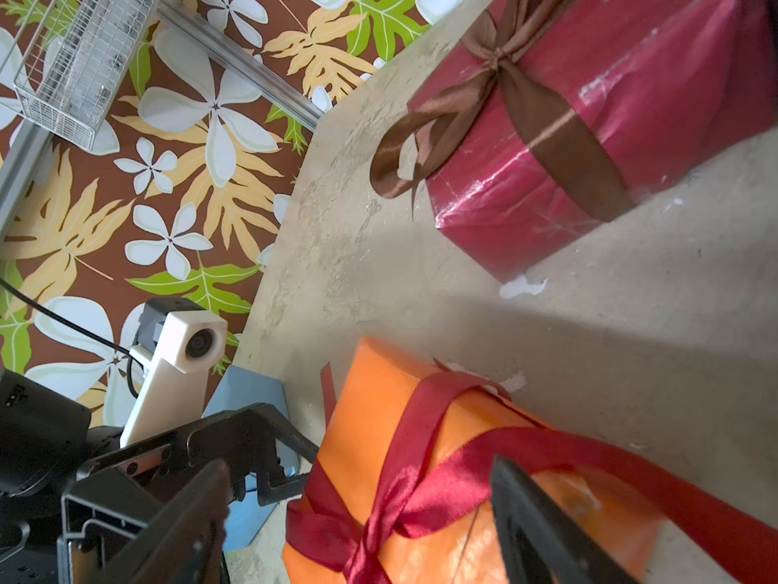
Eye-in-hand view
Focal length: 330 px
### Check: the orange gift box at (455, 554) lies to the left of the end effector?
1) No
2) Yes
1

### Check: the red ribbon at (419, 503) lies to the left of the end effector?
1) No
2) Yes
1

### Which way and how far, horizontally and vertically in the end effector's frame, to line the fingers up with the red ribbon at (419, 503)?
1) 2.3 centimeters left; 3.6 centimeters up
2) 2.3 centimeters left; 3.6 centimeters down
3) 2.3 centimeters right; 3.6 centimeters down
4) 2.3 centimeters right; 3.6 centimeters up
3

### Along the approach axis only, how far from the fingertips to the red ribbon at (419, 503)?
1.6 centimeters

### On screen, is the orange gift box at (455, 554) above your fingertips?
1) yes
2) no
2

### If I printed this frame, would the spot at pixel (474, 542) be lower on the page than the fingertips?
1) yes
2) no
1

